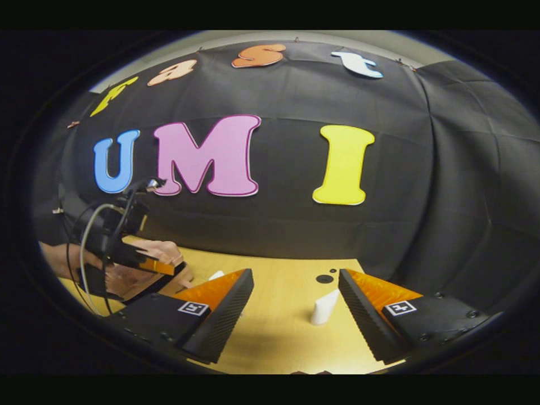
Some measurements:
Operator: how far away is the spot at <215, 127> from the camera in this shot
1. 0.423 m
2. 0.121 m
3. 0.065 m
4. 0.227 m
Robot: 1
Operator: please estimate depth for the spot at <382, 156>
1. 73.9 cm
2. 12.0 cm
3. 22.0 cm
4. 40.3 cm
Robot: 4
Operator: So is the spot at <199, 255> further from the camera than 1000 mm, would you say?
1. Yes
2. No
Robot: 2
